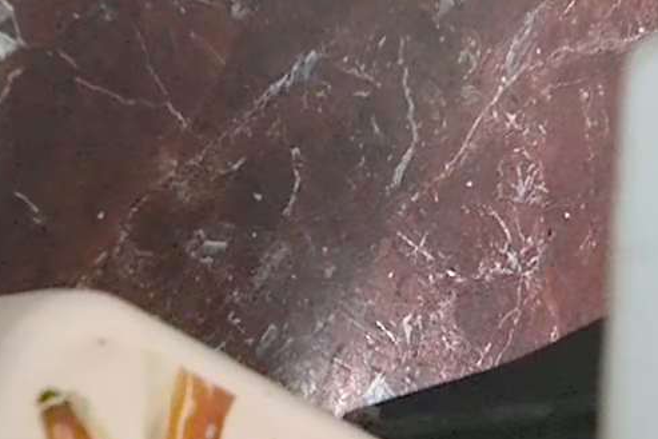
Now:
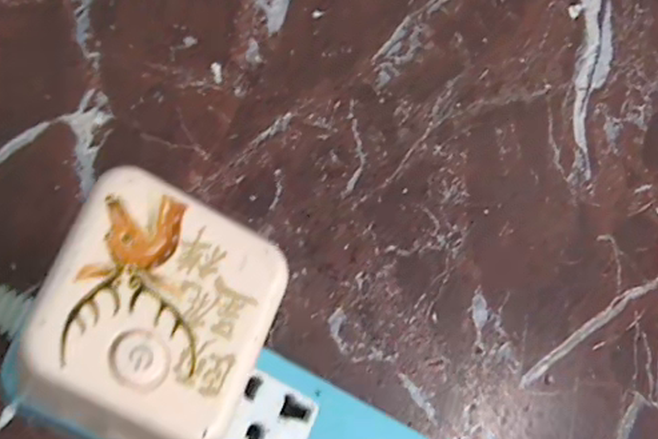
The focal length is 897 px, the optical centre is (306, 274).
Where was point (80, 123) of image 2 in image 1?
out of view
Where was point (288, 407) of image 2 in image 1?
out of view
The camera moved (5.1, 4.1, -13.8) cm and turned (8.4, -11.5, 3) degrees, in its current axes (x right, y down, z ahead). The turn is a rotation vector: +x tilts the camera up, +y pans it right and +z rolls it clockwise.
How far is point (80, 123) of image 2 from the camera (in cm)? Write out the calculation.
In image 1: out of view, so can't triangulate
Estimated depth ≈ 32.6 cm
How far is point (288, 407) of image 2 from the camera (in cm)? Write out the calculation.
In image 1: out of view, so can't triangulate
Estimated depth ≈ 30.2 cm
